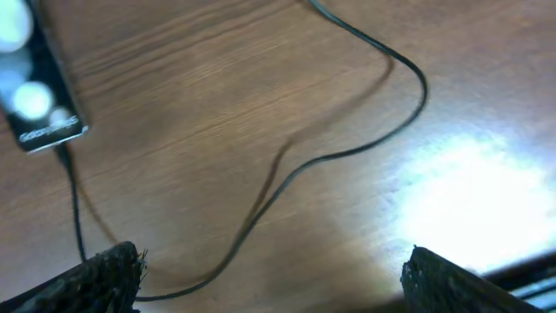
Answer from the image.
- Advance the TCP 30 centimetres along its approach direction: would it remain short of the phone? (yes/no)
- No
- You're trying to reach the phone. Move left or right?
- Left
